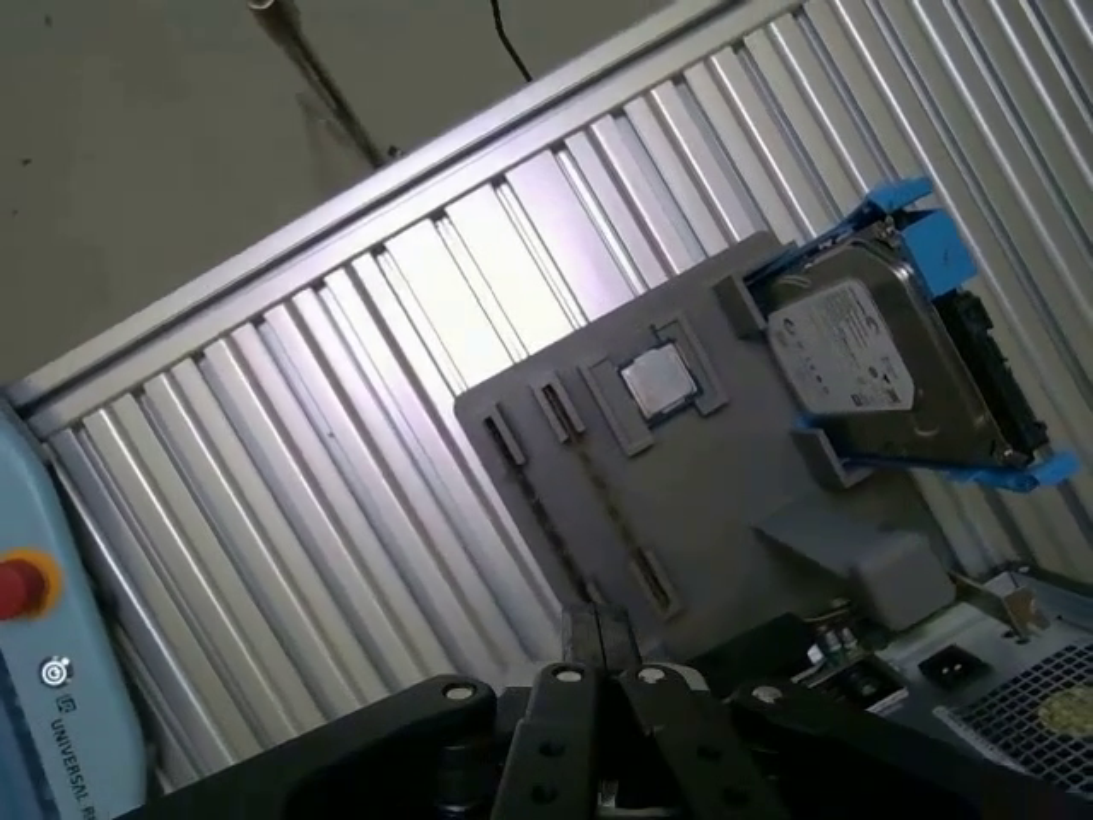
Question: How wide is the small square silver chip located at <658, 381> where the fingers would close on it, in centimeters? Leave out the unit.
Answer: 3

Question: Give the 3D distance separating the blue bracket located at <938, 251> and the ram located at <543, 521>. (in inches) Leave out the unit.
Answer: 9

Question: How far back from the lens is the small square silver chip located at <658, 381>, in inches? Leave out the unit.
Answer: 14

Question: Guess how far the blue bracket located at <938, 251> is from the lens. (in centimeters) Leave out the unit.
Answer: 23

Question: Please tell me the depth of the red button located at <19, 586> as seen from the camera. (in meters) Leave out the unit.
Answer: 0.33

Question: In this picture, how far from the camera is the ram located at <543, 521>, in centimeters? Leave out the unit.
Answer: 38

